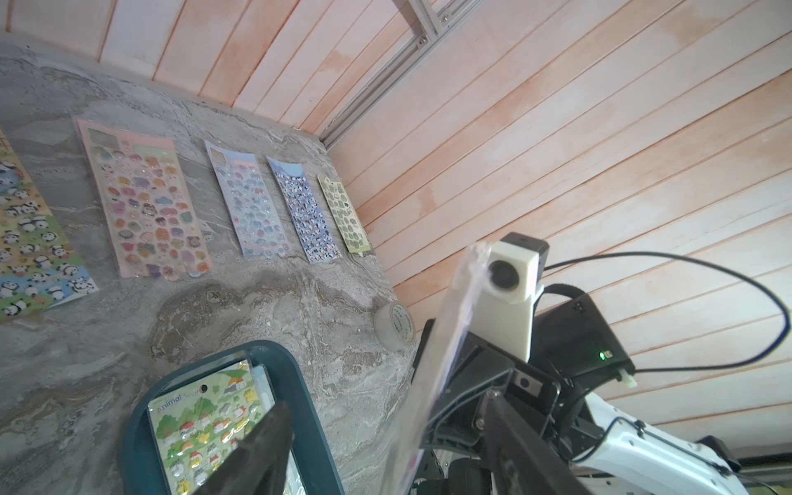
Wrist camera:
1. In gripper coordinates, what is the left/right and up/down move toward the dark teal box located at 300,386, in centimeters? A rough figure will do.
You'd move 11 centimeters left and 19 centimeters down.
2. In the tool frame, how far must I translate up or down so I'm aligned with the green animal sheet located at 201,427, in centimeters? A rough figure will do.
Move the gripper 19 centimeters down.
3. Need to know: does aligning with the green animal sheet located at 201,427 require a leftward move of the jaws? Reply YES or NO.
YES
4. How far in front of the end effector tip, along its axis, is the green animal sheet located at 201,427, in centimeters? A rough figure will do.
Something like 11 centimeters.
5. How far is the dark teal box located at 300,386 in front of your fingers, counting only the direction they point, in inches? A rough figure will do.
7 inches in the pointing direction.
